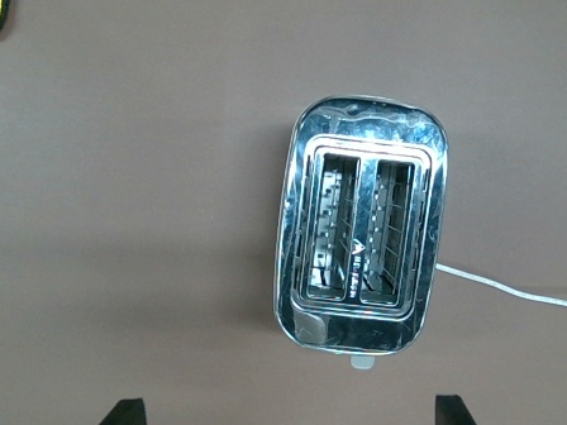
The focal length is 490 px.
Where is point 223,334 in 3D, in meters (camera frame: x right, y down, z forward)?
(-0.080, 0.165, 0.663)

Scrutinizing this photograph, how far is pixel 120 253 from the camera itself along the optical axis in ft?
2.171

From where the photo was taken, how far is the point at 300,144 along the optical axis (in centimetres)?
46.2

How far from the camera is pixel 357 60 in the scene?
0.629 meters

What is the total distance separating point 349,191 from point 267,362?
0.978ft

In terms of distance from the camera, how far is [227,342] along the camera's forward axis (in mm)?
664

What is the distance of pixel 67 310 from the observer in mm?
670

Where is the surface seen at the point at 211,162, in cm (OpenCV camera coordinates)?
(-9.2, -6.5, 64.8)

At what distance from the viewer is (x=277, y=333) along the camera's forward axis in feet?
2.163

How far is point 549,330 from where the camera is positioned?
25.18 inches

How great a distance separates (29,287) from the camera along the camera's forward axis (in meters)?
0.670

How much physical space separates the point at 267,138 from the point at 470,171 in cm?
27.0

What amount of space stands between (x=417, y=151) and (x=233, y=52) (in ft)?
0.982

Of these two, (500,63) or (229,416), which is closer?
(500,63)

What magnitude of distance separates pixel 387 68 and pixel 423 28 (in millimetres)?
69

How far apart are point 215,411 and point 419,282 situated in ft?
1.196

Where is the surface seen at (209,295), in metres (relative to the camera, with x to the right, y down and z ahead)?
(-0.098, 0.111, 0.660)

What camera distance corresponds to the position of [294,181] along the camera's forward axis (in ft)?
1.527

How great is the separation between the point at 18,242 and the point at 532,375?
2.349ft

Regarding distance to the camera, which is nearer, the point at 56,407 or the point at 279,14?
the point at 279,14
